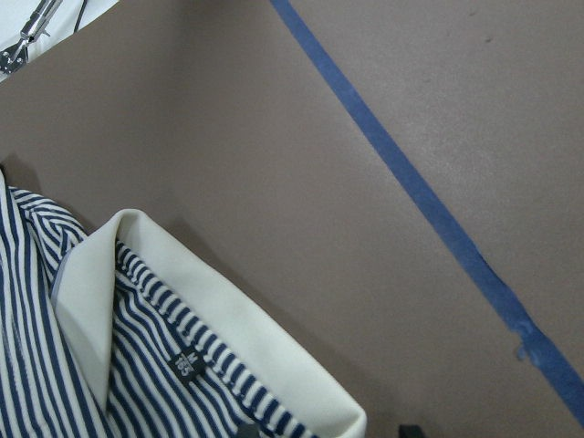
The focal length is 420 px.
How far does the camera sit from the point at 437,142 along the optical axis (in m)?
0.202

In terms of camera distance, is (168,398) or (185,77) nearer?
(168,398)

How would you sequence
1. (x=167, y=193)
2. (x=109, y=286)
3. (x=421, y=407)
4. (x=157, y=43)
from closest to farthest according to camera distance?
(x=421, y=407)
(x=109, y=286)
(x=167, y=193)
(x=157, y=43)

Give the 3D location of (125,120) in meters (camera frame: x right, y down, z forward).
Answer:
(-0.111, -0.064, 0.279)

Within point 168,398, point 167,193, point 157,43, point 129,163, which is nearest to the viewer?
point 168,398

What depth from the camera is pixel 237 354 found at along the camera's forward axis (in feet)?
0.592

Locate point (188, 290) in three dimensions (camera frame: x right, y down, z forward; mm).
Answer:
(-49, 35, 199)

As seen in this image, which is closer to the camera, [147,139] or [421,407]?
[421,407]

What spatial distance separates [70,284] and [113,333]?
32 mm

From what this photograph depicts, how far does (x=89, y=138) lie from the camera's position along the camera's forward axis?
0.283 m

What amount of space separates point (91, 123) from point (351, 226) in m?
0.201

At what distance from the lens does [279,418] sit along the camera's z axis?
16.5cm

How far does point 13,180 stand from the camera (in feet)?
0.957

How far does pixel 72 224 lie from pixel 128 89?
10.4 centimetres

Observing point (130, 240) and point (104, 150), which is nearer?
point (130, 240)

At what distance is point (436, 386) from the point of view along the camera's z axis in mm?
161

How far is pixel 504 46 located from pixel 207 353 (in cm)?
20.6

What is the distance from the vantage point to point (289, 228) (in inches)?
8.19

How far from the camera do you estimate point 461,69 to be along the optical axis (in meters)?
0.214

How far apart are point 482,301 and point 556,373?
34 mm

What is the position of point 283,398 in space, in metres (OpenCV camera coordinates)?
(-0.004, 0.072, 0.168)

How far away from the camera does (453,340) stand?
6.51 inches

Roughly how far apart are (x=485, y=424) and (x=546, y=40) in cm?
17.9
